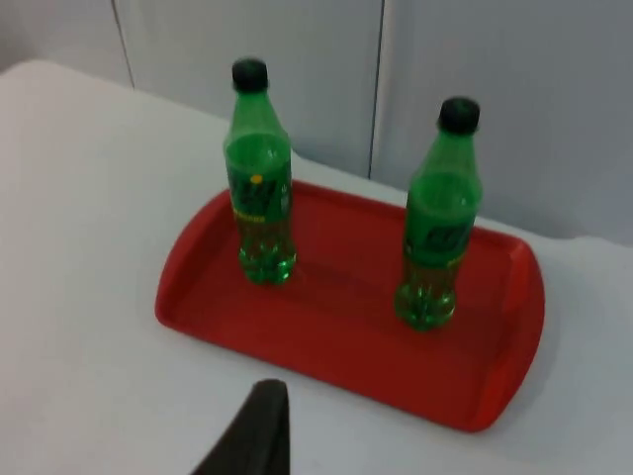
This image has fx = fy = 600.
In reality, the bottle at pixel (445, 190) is 5.7 cm wide.
